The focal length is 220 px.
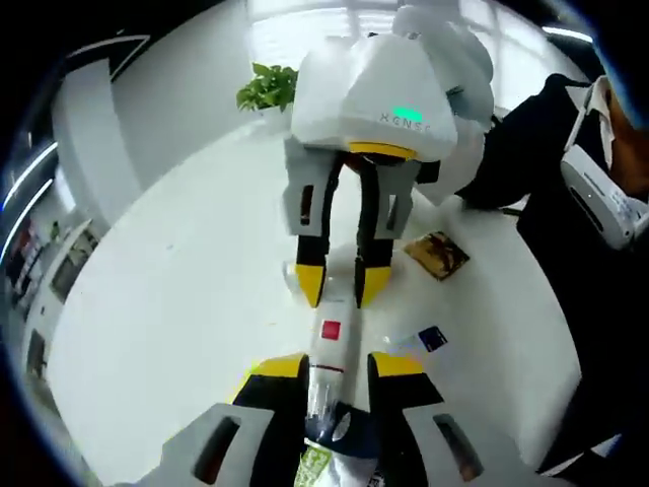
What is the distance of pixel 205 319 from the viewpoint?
0.669 feet

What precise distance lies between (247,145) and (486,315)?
909 mm

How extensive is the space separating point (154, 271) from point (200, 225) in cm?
12.3

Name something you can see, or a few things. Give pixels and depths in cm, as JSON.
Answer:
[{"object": "white bench", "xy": [163, 294], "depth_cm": 23.3}]

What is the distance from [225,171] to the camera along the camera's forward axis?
533 mm

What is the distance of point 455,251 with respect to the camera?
23.6 centimetres

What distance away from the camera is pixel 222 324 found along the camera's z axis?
19.9 centimetres

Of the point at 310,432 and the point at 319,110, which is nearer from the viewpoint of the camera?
the point at 319,110

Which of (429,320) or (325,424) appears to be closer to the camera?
(325,424)

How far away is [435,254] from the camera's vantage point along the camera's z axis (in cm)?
23.6

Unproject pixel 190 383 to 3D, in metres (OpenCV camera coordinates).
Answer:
(-0.143, 0.125, 0.150)

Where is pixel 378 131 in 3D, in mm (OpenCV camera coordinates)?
(14, -40, 59)

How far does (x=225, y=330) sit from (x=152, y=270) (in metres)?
0.223

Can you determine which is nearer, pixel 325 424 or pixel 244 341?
pixel 325 424

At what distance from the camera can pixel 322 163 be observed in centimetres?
12.1

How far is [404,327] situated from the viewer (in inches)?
7.11

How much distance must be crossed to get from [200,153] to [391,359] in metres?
1.223

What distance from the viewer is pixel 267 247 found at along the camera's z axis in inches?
10.88
